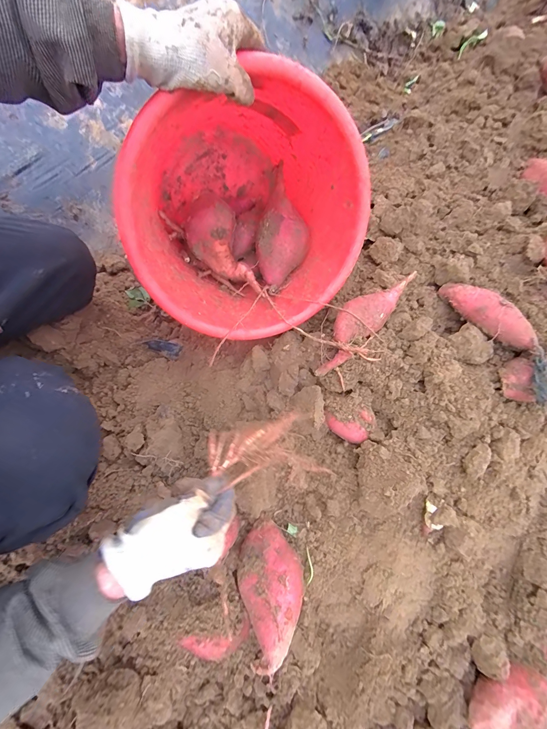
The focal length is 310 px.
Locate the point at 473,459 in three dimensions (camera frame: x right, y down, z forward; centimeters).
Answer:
(30.0, 14.2, 46.7)

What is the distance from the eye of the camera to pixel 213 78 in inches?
11.99

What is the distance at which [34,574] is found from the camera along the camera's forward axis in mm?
269

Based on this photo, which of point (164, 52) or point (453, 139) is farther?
point (453, 139)

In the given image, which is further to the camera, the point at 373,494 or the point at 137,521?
the point at 373,494

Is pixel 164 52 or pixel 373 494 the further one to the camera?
pixel 373 494

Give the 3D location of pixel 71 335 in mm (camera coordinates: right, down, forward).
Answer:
(-351, -51, 542)

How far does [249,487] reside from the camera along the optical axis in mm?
435

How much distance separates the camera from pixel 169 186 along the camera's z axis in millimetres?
621

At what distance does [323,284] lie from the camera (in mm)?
518

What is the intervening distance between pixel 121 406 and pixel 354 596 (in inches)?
19.25

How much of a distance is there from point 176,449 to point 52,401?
0.285m

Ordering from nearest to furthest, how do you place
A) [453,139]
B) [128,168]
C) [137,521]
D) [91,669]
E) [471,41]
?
[137,521], [128,168], [91,669], [453,139], [471,41]

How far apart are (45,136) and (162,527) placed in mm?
835

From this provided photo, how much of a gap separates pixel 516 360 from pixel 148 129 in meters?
0.608

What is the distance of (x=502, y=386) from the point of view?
48.9 centimetres

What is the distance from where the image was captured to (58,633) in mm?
235

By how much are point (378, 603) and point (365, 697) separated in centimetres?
10.9

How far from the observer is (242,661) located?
1.371ft

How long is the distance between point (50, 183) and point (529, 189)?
1.011m

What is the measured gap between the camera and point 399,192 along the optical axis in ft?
2.044

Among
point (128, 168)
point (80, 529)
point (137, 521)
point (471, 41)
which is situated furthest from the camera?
point (471, 41)

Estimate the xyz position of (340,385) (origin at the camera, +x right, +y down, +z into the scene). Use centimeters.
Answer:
(10.6, 3.2, 48.9)
